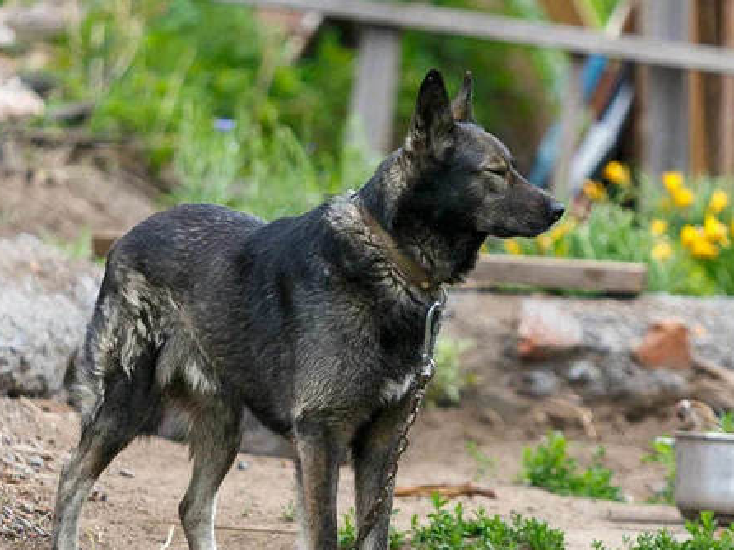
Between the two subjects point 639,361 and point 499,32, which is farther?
point 499,32

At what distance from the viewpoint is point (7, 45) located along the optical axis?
23033 mm

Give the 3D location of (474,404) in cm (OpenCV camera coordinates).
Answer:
(57, 68, 1769)

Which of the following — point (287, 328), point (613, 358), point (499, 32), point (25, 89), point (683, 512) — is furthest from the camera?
point (499, 32)

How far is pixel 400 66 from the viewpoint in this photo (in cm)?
2798

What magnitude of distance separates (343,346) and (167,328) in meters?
1.21

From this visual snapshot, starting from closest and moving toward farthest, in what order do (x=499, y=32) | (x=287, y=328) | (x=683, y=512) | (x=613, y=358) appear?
(x=287, y=328) → (x=683, y=512) → (x=613, y=358) → (x=499, y=32)

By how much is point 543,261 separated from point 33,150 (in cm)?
426

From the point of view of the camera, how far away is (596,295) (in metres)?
18.9

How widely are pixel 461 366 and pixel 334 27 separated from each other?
1081cm

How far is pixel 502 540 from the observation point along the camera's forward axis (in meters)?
12.0

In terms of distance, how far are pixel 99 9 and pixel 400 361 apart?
14330 mm

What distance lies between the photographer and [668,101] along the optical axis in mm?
25427

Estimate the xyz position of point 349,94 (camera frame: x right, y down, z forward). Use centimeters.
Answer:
(-14, -146, 2735)

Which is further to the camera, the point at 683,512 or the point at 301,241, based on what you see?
the point at 683,512

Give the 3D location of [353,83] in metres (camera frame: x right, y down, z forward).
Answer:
(-0.11, -1.55, 27.27)

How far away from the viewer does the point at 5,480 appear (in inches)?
499

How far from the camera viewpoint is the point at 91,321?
463 inches

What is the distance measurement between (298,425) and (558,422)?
23.7ft

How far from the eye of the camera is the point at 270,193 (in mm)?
20707

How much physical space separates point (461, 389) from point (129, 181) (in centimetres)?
493

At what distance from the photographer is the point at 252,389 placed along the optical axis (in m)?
11.0
